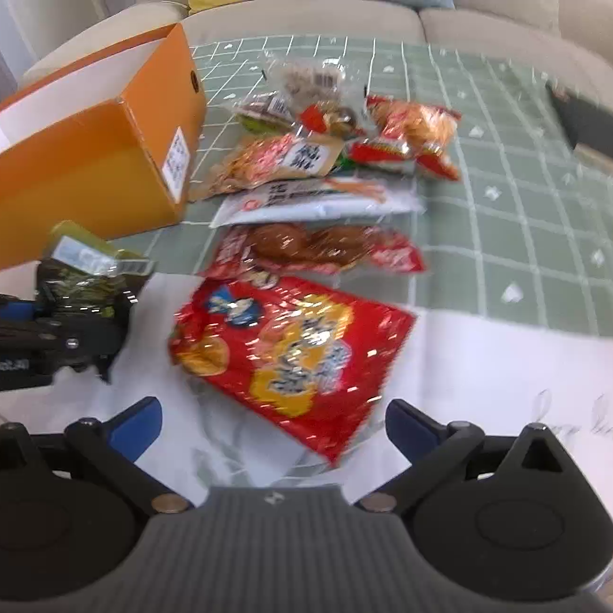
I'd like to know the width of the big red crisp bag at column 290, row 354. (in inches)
Probably around 3.0 inches.
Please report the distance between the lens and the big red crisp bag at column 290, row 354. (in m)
0.174 metres from the camera.
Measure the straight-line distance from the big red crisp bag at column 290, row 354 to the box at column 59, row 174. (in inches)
approx 8.6 inches
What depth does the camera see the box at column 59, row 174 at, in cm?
21.6 centimetres, roughly.
